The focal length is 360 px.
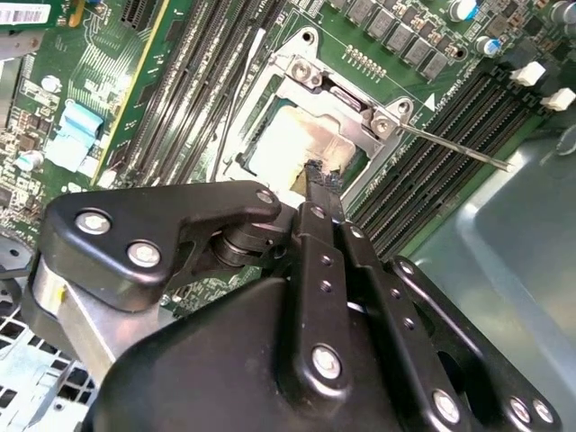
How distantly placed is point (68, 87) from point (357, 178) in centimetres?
14.9

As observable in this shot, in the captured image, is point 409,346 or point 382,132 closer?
point 409,346

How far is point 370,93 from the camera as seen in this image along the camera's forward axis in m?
0.17

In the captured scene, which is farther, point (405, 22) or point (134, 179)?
point (134, 179)

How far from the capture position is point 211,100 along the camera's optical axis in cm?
17.0

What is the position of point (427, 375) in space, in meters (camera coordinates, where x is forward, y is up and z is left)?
(0.070, -0.032, -0.028)

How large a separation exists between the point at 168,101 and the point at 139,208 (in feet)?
0.35

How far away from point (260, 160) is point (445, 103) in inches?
3.67

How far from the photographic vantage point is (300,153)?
0.579ft

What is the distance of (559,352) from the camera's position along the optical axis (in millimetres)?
122

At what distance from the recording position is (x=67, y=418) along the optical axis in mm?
173

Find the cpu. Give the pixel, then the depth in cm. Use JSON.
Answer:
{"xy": [289, 140], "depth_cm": 17.3}

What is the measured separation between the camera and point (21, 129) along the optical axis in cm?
18.1

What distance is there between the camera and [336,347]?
66 mm

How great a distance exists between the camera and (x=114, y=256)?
66 mm

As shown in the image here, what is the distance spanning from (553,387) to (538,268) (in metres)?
0.05

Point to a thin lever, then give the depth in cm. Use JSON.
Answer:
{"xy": [454, 148], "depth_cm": 17.7}

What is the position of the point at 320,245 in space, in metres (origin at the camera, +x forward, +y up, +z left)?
(0.100, -0.009, -0.010)

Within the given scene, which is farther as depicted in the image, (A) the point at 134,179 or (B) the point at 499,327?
(A) the point at 134,179
